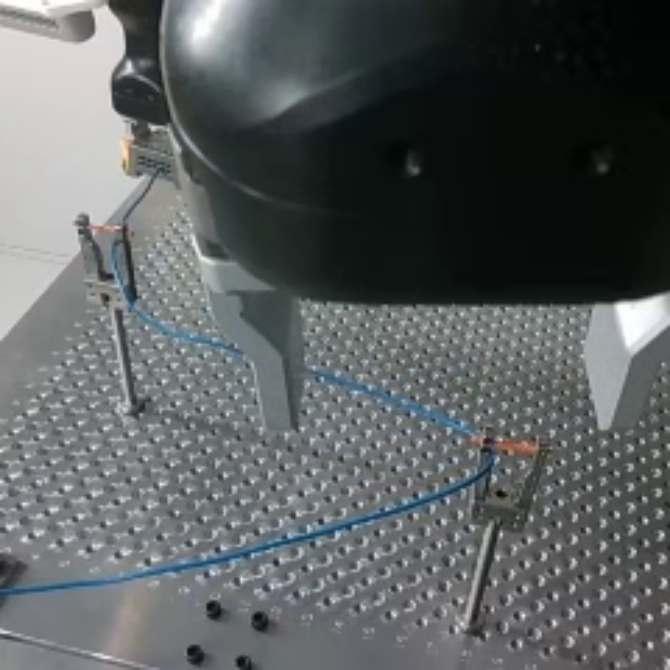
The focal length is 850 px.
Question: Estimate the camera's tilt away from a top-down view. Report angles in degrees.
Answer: 50

